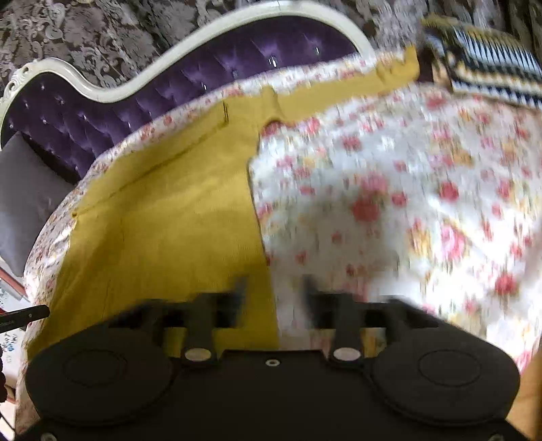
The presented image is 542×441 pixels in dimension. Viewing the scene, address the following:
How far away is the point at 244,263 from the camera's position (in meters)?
0.203

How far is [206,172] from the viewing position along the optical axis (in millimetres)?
299

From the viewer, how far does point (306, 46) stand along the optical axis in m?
0.439

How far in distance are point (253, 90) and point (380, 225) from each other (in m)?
0.408

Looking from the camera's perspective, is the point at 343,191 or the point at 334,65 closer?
the point at 343,191

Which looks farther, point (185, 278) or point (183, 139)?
point (183, 139)

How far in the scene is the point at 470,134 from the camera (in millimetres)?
206

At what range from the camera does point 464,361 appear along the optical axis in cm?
4.3

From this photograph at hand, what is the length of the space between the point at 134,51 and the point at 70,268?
0.580 m

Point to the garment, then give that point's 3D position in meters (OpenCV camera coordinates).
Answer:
(176, 221), at (-0.103, -0.004, 0.252)

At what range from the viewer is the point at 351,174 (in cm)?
23.0

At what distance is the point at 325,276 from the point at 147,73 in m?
0.688

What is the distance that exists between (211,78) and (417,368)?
2.041 feet

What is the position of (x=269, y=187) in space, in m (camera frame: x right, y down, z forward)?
(-0.005, -0.038, 0.258)

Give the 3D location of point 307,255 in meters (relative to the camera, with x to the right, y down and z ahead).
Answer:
(0.026, 0.024, 0.198)

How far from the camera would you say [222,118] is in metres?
0.389

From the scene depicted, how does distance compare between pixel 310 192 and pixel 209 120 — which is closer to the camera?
pixel 310 192

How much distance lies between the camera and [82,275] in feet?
0.893
